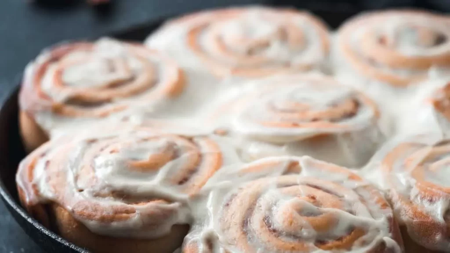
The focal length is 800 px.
max dimension of the frosted cinnamon roll at <245, 41>: 8.5 centimetres.
